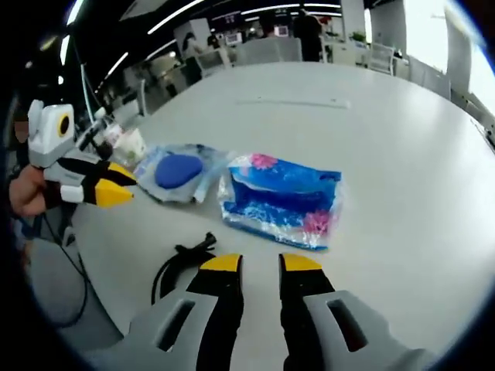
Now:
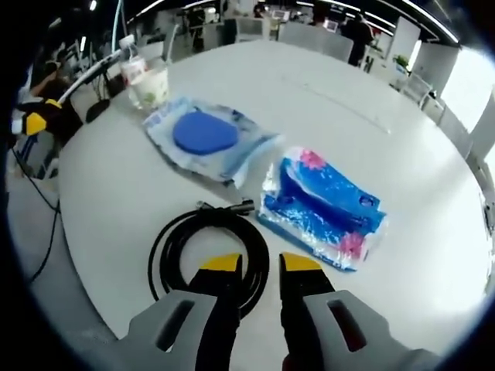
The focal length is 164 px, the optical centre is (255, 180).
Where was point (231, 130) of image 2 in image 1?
[196, 160]
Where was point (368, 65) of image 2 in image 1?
[330, 54]
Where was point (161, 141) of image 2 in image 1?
[147, 186]
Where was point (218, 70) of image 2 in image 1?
[184, 114]
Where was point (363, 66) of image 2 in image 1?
[325, 57]
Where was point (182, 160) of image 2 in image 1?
[164, 195]
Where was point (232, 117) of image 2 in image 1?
[197, 150]
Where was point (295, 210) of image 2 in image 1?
[252, 207]
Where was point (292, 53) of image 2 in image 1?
[247, 73]
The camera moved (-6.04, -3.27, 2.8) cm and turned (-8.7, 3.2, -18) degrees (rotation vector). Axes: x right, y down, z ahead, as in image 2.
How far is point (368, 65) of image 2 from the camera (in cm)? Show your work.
Same point in image 1: (330, 54)
Lens distortion: too large to triangulate
Estimated depth ≈ 166.5 cm
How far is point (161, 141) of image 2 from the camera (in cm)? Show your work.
Same point in image 1: (147, 186)
Lens distortion: too large to triangulate
Estimated depth ≈ 20.9 cm
